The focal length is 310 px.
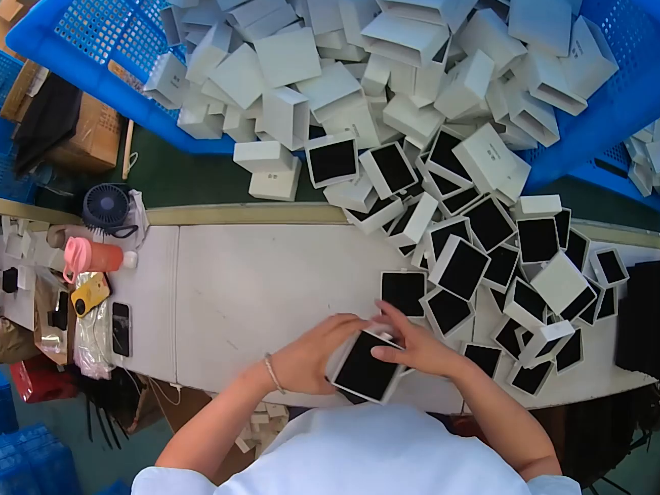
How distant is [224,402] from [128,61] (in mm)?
578

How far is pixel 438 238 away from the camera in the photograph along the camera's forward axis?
501mm

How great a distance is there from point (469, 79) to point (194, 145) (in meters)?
0.588

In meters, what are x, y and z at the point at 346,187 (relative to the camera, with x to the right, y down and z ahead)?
(0.032, -0.113, 0.575)

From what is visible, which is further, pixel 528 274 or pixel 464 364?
pixel 528 274

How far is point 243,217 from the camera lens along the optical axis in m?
0.640

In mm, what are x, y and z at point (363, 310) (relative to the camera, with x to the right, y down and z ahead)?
(67, 124, 604)

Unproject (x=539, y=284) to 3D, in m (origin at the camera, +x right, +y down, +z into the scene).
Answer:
(0.391, 0.063, 0.479)

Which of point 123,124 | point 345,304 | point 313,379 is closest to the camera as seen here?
point 313,379

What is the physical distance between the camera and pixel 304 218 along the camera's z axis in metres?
0.622

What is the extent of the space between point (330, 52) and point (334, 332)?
1.583 feet

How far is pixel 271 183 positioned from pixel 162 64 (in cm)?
34.1

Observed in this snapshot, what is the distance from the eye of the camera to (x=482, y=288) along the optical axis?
57.4cm

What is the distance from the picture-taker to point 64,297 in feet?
2.165

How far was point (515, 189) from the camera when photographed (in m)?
0.489

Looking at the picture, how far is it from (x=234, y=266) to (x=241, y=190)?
6.48 inches

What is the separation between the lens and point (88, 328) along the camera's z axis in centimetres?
66.0

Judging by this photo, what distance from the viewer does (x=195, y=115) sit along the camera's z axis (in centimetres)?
57.6

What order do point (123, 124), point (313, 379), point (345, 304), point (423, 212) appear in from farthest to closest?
point (123, 124)
point (345, 304)
point (423, 212)
point (313, 379)

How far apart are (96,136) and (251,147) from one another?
517mm

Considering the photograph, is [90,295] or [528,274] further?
[90,295]

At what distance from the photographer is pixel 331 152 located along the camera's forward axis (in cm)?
53.0

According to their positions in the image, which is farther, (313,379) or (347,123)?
(347,123)
